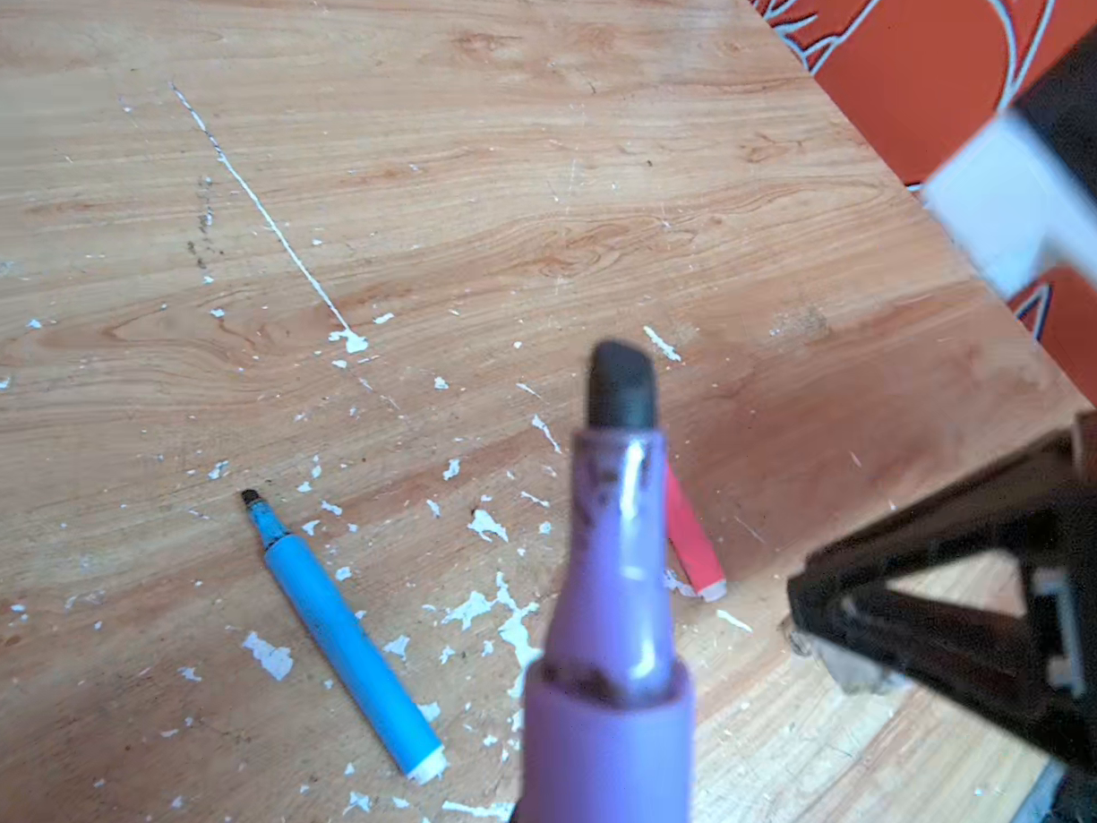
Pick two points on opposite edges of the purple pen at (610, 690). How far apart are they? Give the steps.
Physical span ≈ 1.4 cm
Edges: (526, 689), (692, 692)
Span in pixels = √((692 − 526)² + (692 − 689)²) = 166 px
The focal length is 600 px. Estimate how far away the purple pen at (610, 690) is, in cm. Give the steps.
Distance = focal length × physical span / span in pixels = 600 × 1.4 / 166 = 5.1 cm
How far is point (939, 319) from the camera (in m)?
0.487
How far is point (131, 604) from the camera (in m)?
0.212
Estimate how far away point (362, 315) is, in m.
0.297
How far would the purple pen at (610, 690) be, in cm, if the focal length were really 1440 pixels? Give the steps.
Distance = focal length × physical span / span in pixels = 1440 × 1.4 / 166 = 12.1 cm
